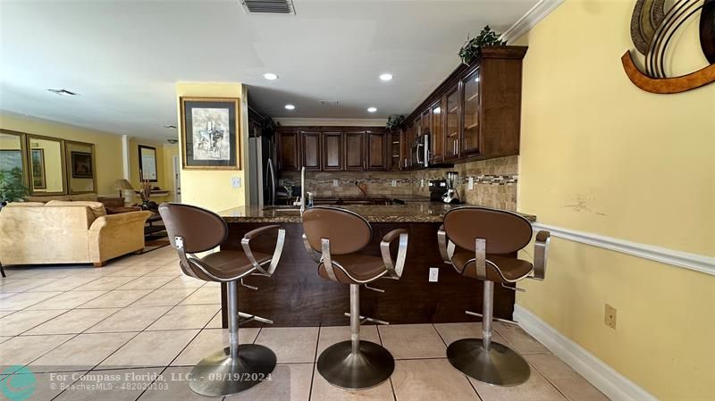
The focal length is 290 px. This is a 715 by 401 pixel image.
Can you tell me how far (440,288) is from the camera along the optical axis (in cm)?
232

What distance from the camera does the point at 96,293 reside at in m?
3.00

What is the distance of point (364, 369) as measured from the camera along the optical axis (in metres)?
1.71

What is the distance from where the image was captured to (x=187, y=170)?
11.6ft

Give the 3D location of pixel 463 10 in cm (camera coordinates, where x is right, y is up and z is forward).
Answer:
(72, 130, 198)

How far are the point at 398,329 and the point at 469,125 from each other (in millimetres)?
1746

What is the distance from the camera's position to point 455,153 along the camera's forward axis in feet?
8.94

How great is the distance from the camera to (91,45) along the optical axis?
2.52 m

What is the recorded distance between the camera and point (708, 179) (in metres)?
1.13

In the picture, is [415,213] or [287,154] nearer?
[415,213]

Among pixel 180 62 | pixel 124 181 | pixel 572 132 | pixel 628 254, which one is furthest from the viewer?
pixel 124 181

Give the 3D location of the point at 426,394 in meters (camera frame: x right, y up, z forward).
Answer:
(0.37, -1.03, 1.55)

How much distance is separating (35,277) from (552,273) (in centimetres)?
553

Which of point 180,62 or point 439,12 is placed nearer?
point 439,12

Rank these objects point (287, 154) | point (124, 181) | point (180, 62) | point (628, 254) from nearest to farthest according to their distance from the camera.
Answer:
1. point (628, 254)
2. point (180, 62)
3. point (287, 154)
4. point (124, 181)

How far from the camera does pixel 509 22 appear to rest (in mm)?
2164

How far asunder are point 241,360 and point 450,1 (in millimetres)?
2628

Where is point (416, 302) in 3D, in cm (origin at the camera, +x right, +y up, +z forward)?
(47, -81, 231)

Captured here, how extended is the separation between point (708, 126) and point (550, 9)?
125cm

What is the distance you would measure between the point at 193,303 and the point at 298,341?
1329 millimetres

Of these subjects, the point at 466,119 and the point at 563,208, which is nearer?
the point at 563,208

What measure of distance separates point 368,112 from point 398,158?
37.7 inches

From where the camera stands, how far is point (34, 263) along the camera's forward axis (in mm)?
3832
